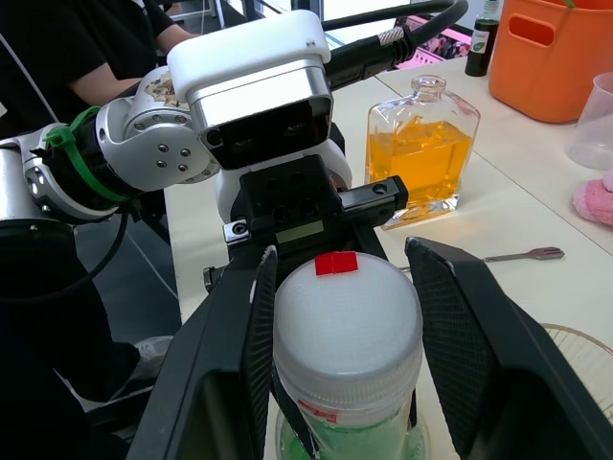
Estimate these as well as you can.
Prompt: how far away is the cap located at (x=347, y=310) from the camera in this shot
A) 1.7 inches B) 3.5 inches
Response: B

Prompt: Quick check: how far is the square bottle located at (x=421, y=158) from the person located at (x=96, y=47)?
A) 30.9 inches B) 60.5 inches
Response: A

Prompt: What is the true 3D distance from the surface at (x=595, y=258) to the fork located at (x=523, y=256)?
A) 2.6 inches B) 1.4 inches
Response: A

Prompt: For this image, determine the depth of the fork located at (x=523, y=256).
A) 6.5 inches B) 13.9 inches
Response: B

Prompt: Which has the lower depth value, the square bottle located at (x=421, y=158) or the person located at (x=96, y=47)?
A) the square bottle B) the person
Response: A

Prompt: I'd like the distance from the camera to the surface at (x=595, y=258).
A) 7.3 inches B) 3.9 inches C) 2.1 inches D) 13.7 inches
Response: D

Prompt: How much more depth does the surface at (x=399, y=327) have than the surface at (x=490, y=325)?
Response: 0.9 inches

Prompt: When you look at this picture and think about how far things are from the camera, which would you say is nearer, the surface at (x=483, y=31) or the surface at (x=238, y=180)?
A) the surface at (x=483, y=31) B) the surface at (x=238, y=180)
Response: B

